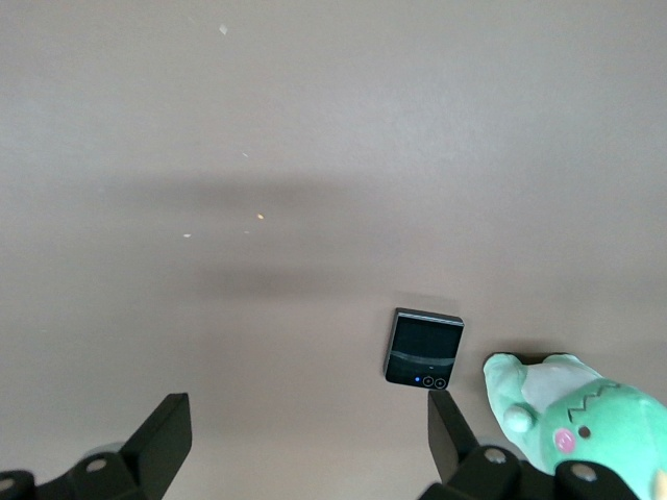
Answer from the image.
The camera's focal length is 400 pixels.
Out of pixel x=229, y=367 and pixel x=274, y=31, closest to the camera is pixel x=274, y=31.
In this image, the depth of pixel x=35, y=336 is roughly 0.45 meters.
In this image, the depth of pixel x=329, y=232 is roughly 0.42 meters.
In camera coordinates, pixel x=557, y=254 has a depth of 0.41 meters.
